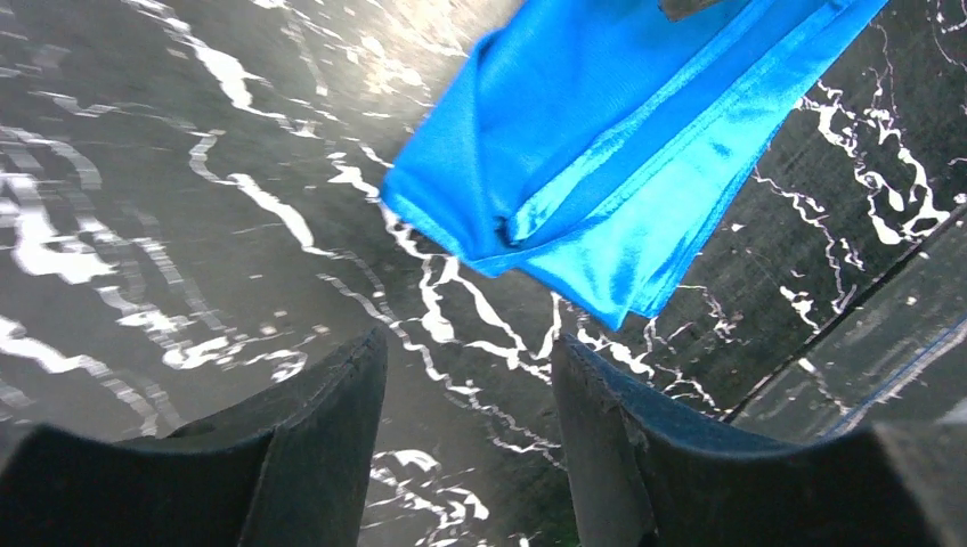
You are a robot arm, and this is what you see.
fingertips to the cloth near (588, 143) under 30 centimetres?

Yes.

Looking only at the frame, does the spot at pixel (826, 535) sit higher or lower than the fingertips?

Lower.

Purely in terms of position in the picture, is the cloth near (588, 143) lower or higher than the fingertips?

Higher.

